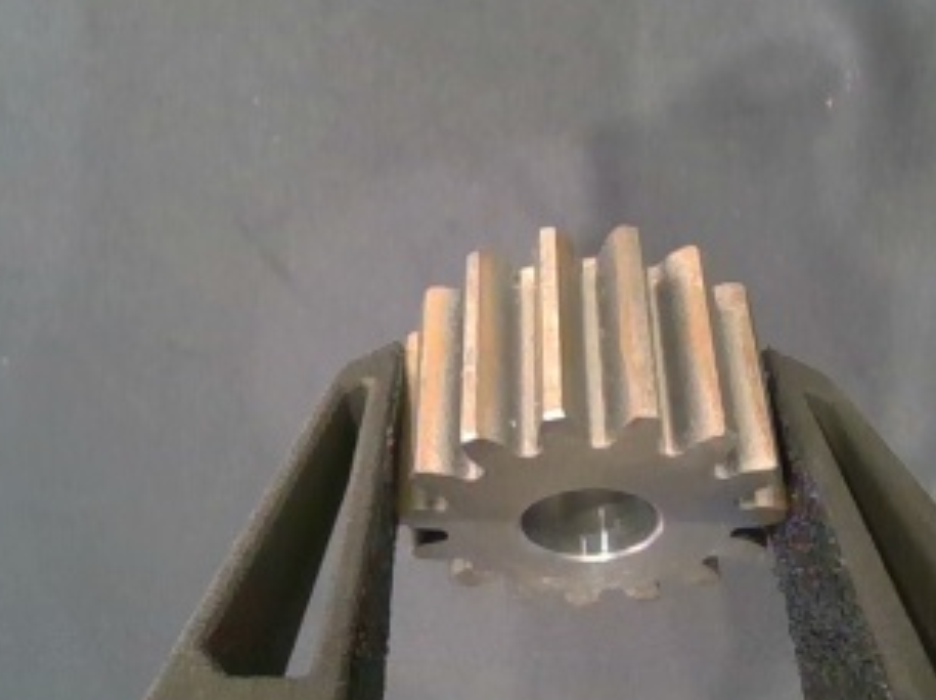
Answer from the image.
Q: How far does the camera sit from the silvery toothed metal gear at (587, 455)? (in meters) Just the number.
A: 0.103
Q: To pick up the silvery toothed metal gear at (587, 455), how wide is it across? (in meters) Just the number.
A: 0.038
